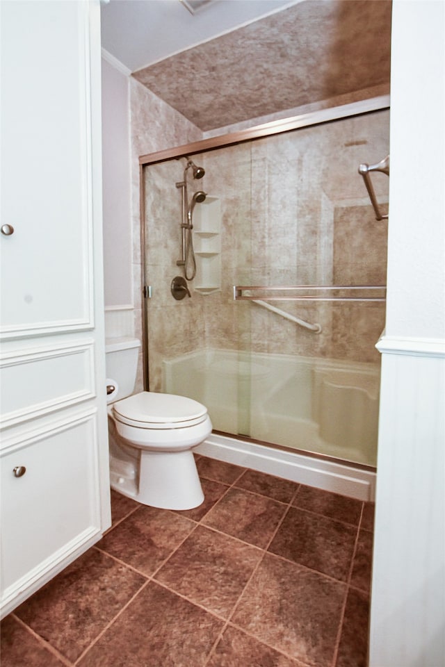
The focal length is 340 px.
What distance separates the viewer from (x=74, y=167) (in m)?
1.16

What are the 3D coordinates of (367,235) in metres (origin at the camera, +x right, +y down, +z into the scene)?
(0.86, -0.58, 2.05)

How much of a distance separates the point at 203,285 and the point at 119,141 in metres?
0.96

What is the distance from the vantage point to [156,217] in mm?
2213

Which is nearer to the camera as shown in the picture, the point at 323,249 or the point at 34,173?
the point at 34,173

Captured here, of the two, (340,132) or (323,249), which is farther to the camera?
(323,249)

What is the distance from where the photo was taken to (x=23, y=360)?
40.3 inches

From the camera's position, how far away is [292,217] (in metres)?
2.15

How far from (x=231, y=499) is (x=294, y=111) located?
2.54m

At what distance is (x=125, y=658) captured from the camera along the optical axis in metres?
0.95

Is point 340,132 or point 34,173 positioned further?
point 340,132

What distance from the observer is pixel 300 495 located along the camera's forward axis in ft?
5.67

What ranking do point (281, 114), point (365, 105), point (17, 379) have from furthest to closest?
point (281, 114) > point (365, 105) > point (17, 379)

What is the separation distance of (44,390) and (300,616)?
1.08 meters

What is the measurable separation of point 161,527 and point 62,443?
0.63 metres

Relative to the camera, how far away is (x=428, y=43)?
697 mm

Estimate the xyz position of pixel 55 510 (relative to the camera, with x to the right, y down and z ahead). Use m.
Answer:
(-0.56, 0.59, 1.15)

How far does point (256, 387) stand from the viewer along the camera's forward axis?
211 centimetres

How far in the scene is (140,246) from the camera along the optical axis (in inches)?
86.0

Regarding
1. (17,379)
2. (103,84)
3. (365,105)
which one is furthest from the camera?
(103,84)

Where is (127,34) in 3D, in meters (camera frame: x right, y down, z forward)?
(-0.48, -1.51, 1.74)

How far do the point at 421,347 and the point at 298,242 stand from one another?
1509mm

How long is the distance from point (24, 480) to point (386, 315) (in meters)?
1.12
